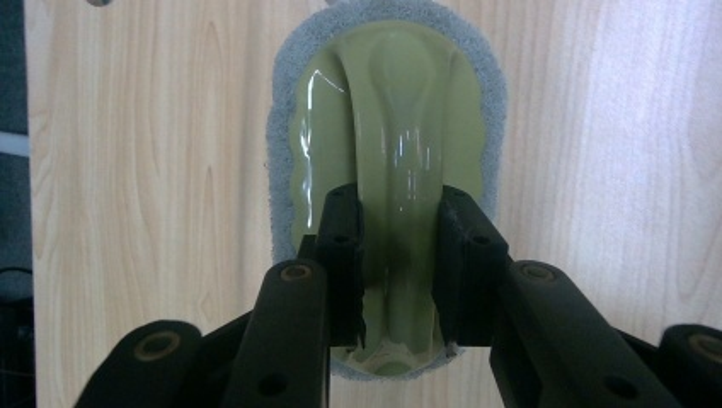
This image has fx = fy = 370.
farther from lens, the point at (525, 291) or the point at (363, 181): The point at (363, 181).
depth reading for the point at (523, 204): 7.8 in.
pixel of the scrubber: (387, 102)
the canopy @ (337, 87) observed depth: Not in view.
